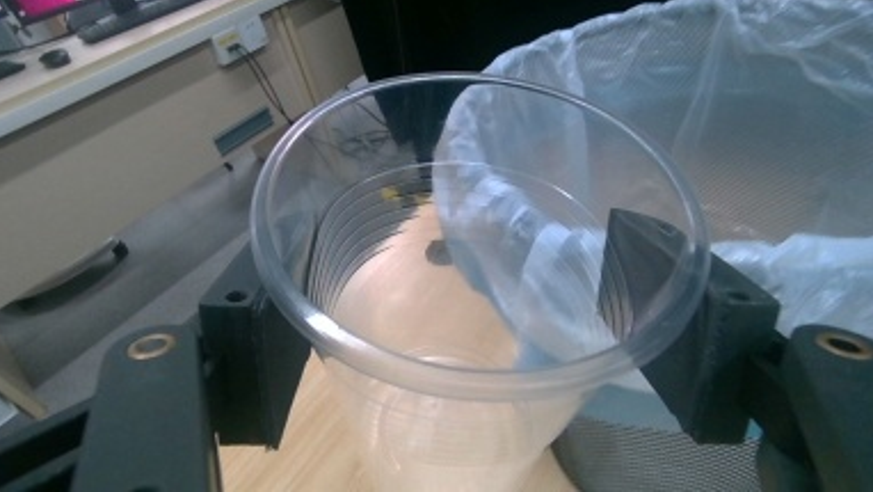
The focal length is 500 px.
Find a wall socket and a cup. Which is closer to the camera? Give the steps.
Wall socket: at (247, 33), depth: about 146.3 cm
Cup: at (433, 204), depth: about 15.7 cm
Depths: 15.7 < 146.3
Closer to the camera: cup
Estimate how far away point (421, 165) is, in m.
0.146
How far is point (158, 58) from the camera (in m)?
1.309
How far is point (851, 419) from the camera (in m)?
0.054
